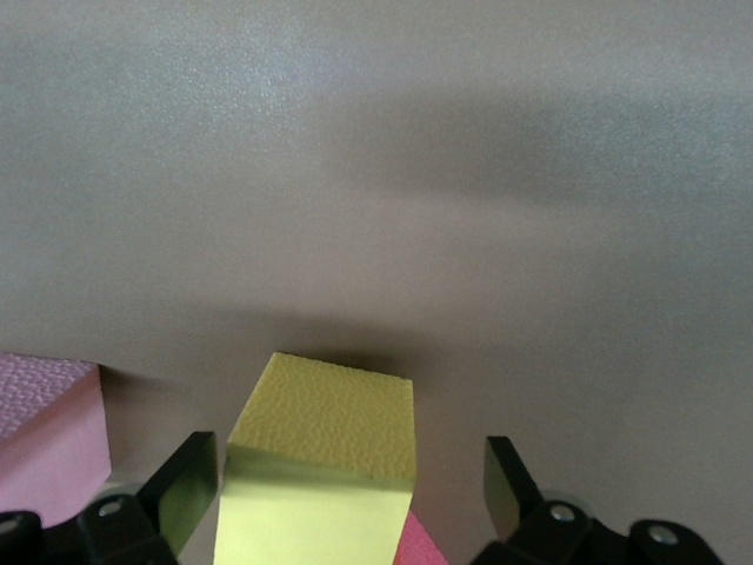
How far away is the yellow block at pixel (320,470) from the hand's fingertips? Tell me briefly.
The yellow block at pixel (320,470) sits 2.8 centimeters from the gripper's fingertips.
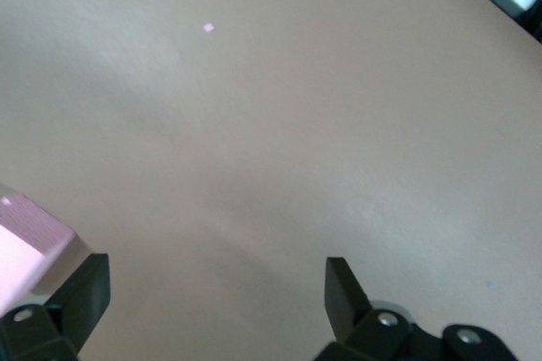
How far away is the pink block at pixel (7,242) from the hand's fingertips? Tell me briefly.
The pink block at pixel (7,242) sits 19.4 centimeters from the gripper's fingertips.
